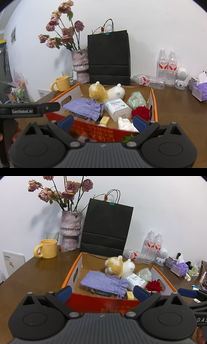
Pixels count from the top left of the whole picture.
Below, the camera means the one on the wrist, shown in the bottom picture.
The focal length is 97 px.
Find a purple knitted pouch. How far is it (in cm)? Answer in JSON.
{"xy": [103, 282], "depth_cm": 26.6}
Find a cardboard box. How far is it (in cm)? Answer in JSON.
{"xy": [71, 272], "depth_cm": 24.8}
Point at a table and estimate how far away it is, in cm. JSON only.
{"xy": [32, 274], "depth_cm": 29.7}
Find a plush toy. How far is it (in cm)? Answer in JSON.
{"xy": [119, 265], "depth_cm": 31.2}
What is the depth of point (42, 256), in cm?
41.9
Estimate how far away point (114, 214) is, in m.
0.485
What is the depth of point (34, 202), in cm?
50.4
